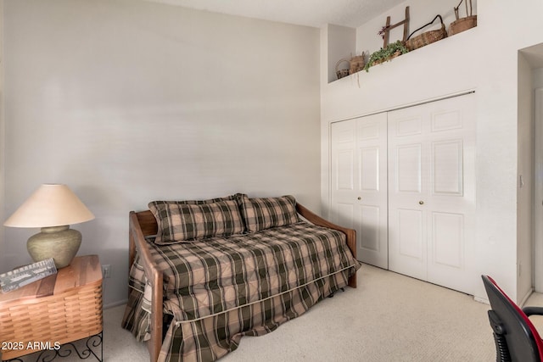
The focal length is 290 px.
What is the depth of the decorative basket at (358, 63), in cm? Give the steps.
Edges: (355, 55), (355, 72)
Physical size ~ 20.9 cm
Apparent size = 72 - 55 = 17 px
Distance = focal length * physical size / apparent size = 290 * 20.9 / 17 = 356.5 cm
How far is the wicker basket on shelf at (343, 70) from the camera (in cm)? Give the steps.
Edges: (341, 58), (341, 78)
Physical size ~ 25.4 cm
Apparent size = 78 - 58 = 20 px
Distance = focal length * physical size / apparent size = 290 * 25.4 / 20 = 368.3 cm
